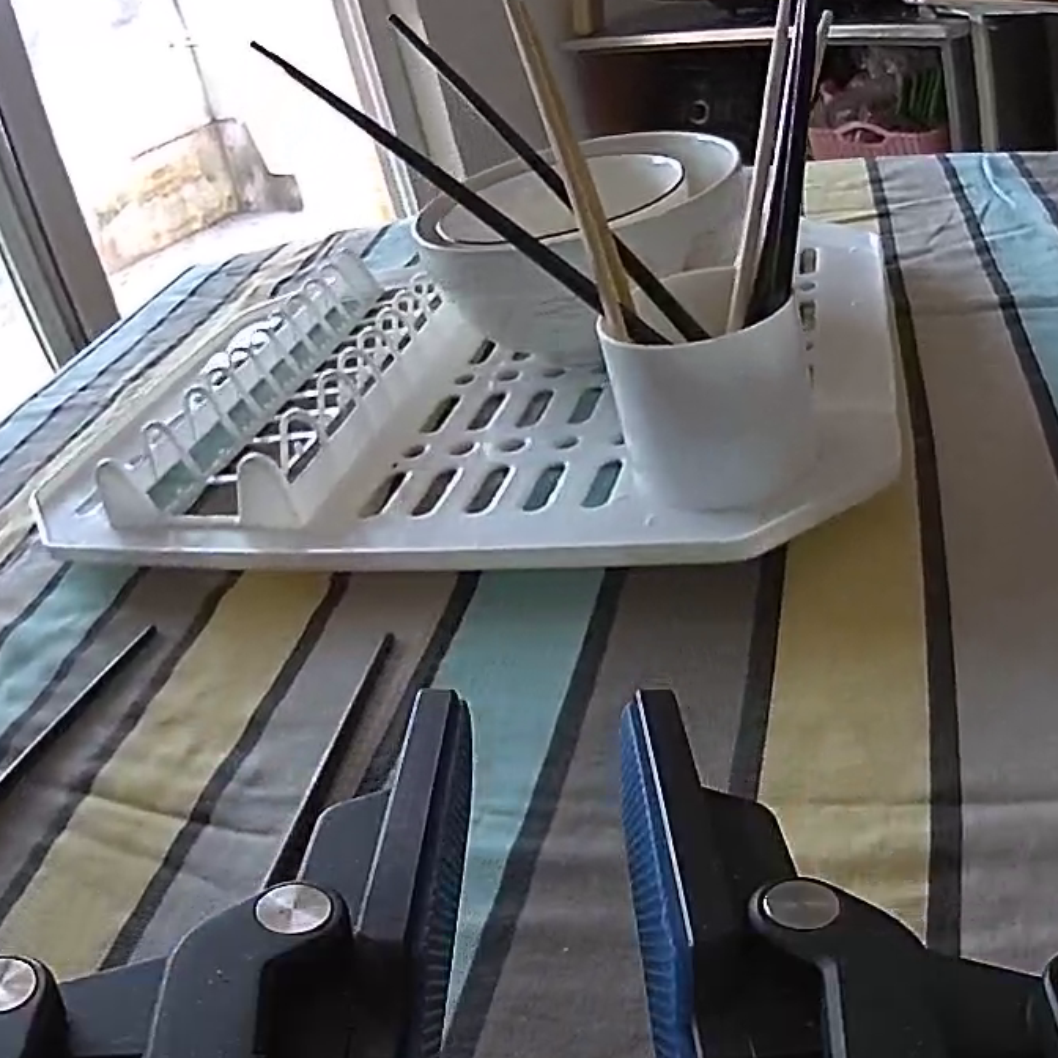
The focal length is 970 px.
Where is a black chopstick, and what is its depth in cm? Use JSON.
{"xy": [556, 263], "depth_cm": 32.0}
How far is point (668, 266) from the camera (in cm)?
38.7
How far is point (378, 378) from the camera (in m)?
0.445
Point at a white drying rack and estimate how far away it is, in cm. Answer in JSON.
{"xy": [347, 427], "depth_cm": 41.4}
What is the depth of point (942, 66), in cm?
122.5
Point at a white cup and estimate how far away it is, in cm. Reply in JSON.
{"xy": [713, 413], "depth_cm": 29.9}
